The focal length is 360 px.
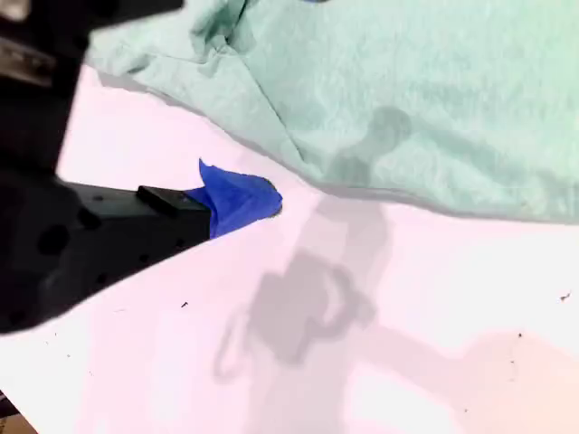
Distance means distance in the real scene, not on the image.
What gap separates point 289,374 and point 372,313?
0.151 ft

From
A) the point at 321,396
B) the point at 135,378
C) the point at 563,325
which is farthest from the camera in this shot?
the point at 135,378

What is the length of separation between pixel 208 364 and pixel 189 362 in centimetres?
1.4

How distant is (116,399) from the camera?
213 millimetres

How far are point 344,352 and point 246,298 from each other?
0.173 feet

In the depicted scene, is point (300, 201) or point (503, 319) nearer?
point (503, 319)

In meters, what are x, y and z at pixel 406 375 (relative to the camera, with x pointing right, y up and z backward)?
(0.039, -0.053, -0.121)

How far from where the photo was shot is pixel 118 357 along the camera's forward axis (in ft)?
0.711

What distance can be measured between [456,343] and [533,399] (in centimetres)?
2.4

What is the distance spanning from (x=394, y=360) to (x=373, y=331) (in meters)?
0.012

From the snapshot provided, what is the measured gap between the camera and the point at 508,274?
108mm

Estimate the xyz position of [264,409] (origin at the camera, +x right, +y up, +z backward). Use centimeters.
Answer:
(-1.2, -8.1, -15.2)

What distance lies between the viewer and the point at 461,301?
0.375 feet

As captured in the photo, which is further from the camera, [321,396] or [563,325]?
[321,396]

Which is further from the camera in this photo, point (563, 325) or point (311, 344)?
point (311, 344)

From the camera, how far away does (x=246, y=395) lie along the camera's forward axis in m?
0.158

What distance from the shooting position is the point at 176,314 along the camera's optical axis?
191mm

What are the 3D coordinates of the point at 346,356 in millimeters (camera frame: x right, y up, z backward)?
(21, -51, -134)

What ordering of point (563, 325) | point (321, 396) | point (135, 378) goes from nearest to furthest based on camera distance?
point (563, 325), point (321, 396), point (135, 378)

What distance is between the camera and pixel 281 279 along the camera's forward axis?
0.155 m

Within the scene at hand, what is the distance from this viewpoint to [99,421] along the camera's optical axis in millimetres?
219

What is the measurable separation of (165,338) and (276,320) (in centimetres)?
7.8

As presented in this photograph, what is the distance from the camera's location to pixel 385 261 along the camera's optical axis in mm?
130
